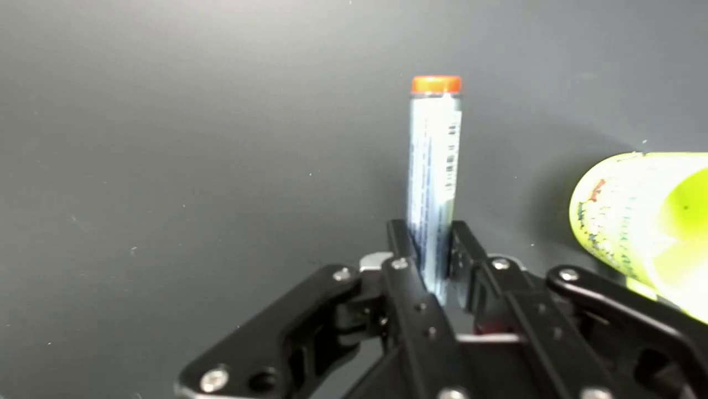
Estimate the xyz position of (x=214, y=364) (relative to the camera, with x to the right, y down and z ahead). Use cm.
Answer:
(-3.0, 3.4, 8.6)

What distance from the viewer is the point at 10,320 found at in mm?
372

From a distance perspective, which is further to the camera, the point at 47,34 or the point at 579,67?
the point at 47,34

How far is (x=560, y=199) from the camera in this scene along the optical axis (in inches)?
12.23

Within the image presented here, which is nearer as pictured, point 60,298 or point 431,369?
point 431,369

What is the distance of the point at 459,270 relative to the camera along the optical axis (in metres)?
0.151

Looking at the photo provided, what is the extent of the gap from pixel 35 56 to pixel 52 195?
0.115m

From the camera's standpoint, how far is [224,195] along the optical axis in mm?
336

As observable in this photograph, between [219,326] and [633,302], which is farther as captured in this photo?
[219,326]

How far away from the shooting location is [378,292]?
4.81 inches

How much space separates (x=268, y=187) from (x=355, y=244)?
8.5cm

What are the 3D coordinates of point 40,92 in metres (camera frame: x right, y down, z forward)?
(-0.263, -0.091, 0.338)

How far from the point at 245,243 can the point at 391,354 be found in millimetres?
267

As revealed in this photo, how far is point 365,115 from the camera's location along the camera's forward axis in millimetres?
316

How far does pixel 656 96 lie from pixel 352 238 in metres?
0.247

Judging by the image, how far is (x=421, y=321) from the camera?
0.093m

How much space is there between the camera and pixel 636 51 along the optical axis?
29.1 centimetres
